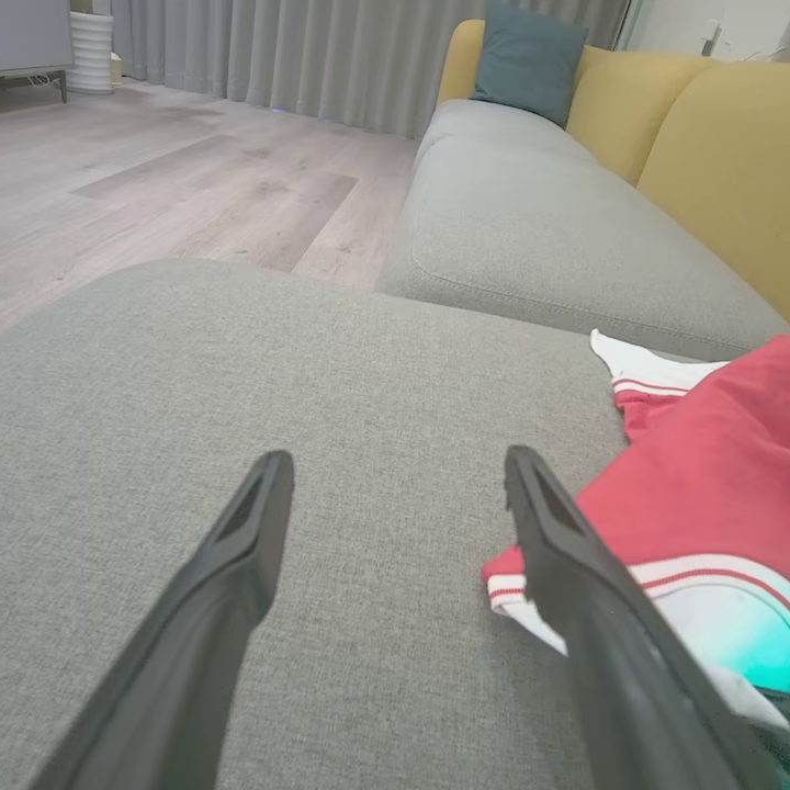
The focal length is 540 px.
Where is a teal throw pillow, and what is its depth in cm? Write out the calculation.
Pixel: (530, 56)
Edge pixels: (480, 51), (575, 74)
Apparent size = sqrt((575 - 480)^2 + (74 - 51)^2) = 98 px
Real size: about 43.7 cm
Depth = focal length * real size / apparent size = 540 * 43.7 / 98 = 240.8 cm
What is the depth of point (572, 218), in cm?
81.5
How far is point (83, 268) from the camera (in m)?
1.183
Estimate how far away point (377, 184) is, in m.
2.272
